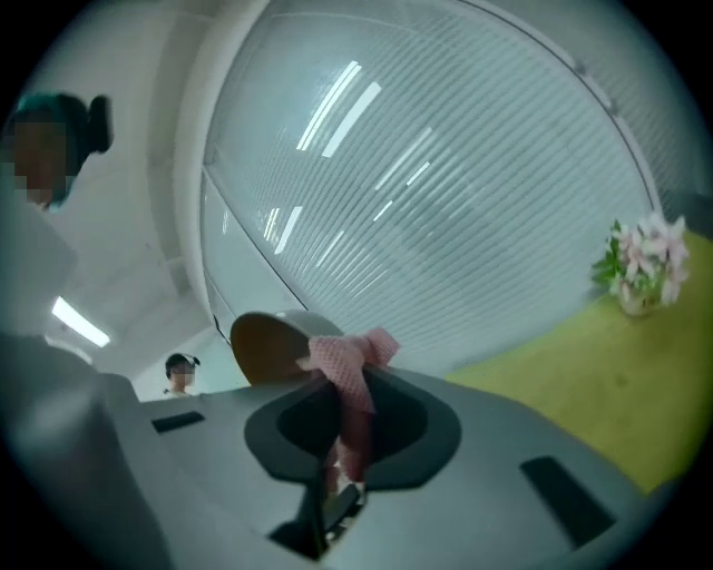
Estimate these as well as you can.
The segment joining the pink checked cloth near <348, 373> and the spot at <435, 157> has a length of 394 mm.
Measured from the camera, the pink checked cloth near <348, 373> is 93 mm away.
The spot at <210, 322> sits 2292 mm from the camera.
The depth of the spot at <283, 294> minus the depth of the spot at <435, 157> comes out to 435 mm.
Looking through the camera, the spot at <489, 304> is about 341 mm away.
The z-distance from the camera to the spot at <441, 167> is 280 mm.
The spot at <432, 324> sits 438 mm from the camera.
